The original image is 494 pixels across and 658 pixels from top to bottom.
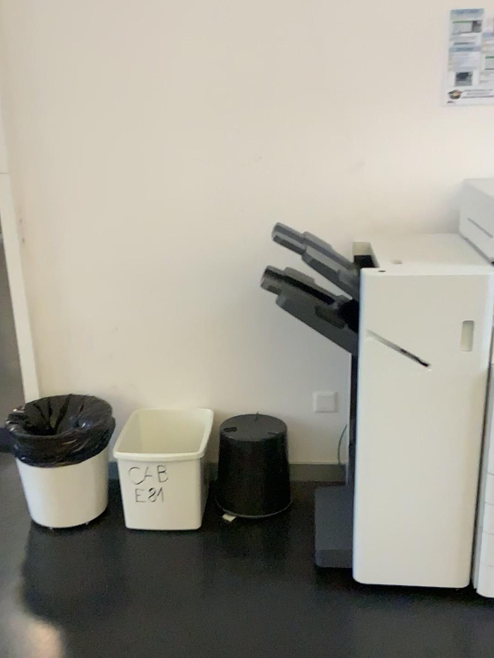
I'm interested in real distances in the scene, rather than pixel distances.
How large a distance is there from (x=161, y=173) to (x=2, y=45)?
67cm

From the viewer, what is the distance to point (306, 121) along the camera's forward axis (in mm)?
2530

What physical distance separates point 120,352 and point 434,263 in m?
1.32

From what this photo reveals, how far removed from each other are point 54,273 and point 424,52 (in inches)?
59.3

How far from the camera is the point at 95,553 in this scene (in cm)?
248

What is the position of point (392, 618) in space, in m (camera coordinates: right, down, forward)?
(0.42, 0.84, 2.12)

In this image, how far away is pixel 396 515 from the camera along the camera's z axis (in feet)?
7.07

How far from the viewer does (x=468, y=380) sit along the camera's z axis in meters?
2.02

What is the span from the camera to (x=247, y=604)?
2194mm

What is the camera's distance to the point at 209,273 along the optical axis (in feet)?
8.91

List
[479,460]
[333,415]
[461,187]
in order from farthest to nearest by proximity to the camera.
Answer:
[333,415], [461,187], [479,460]

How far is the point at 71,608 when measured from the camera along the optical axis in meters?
2.19

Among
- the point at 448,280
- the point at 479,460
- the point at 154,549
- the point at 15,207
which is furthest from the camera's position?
the point at 15,207

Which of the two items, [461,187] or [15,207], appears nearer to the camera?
[461,187]

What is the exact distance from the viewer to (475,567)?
218cm

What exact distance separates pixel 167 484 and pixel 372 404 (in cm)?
85

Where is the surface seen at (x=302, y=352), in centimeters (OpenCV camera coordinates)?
(21, 9, 280)

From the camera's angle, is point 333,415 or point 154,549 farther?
point 333,415

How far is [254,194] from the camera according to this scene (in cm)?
262

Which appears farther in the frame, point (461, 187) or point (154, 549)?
point (154, 549)

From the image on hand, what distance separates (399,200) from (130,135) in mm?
968

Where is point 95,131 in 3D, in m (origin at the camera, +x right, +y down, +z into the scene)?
(-0.53, -0.69, 2.58)

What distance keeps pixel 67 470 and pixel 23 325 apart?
2.04 ft
